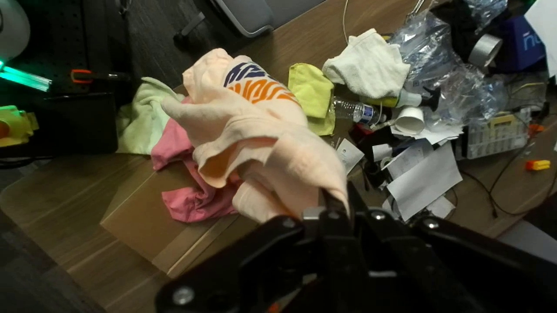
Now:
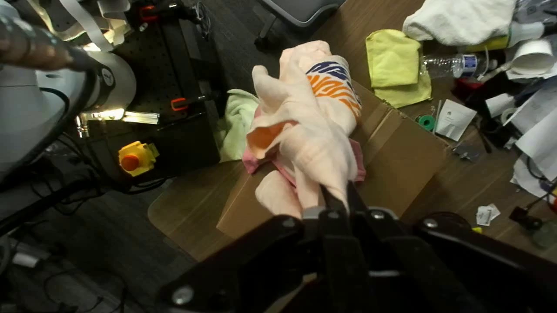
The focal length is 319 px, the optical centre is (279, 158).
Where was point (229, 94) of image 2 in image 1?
[142, 81]
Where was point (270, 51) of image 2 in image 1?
[189, 51]
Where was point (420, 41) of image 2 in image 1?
[334, 83]
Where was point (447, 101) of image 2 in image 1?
[344, 139]
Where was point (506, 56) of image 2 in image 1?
[392, 114]
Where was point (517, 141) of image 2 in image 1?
[388, 185]
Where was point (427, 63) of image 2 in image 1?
[336, 103]
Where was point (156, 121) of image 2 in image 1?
[45, 88]
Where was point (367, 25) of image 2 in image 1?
[293, 55]
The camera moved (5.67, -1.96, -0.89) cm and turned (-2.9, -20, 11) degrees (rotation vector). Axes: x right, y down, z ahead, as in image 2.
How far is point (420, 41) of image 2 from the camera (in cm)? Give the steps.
Match in image 1: (334, 83)
Lens distortion: small
With the camera's turn undone = (334, 83) rotated by (2.9, 20, -11) degrees = (442, 33)
Disparity in x = 442 - 420 = 22 px
Pixels from centre = 442 - 279 = 163 px
Depth = (focal length * move right - pixels from centre * move ahead) / disparity = (319 * 5.67 - 163 * (-0.89)) / 22 = (1808.73 - (-145.07)) / 22 = 1953.8 / 22 = 88.8 cm
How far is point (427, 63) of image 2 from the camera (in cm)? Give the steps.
Match in image 1: (336, 103)
Lens distortion: small
With the camera's turn undone = (336, 103) rotated by (2.9, 20, -11) degrees = (449, 55)
Disparity in x = 449 - 427 = 22 px
Pixels from centre = 449 - 279 = 170 px
Depth = (focal length * move right - pixels from centre * move ahead) / disparity = (319 * 5.67 - 170 * (-0.89)) / 22 = (1808.73 - (-151.3)) / 22 = 1960.03 / 22 = 89.1 cm
